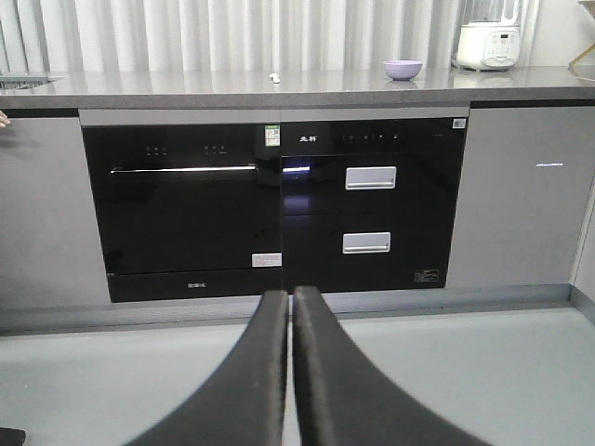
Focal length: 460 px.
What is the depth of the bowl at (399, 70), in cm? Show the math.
Physical size ≈ 11.2 cm
Edges: (385, 70), (419, 70)
Size in the image = 419 − 385 = 34 px
Distance = focal length × physical size ÷ size in the image = 460 × 11.2 ÷ 34 = 151.5 cm
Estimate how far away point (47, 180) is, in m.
1.410
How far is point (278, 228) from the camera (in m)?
1.542
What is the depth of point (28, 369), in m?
1.454
